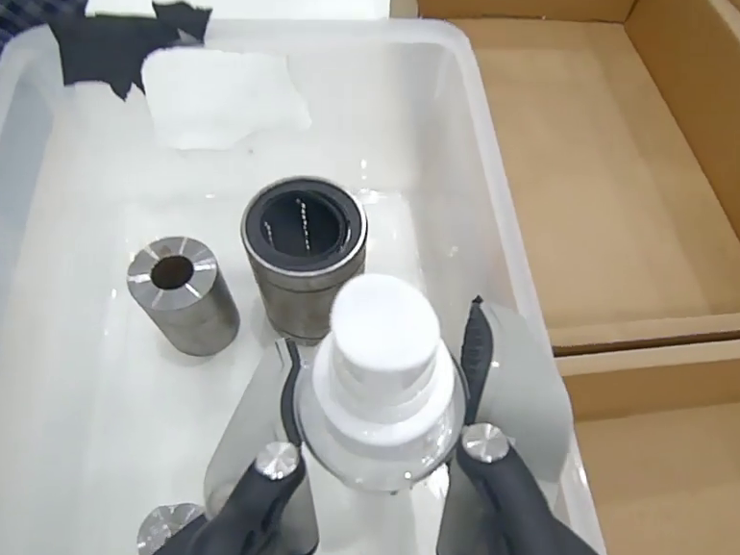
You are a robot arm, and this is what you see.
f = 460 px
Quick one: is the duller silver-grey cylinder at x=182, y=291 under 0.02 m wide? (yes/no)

no

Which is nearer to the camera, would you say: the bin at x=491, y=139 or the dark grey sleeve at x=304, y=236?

bin

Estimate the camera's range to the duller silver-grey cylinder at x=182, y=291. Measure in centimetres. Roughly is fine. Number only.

20

